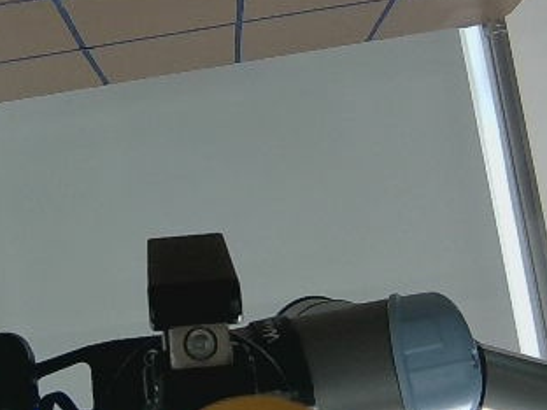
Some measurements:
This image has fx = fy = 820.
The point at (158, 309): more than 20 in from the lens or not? no
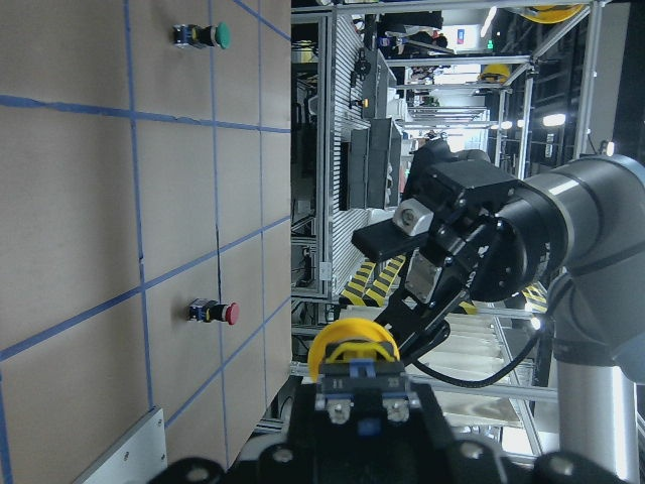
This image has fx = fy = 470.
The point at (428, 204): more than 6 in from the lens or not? yes
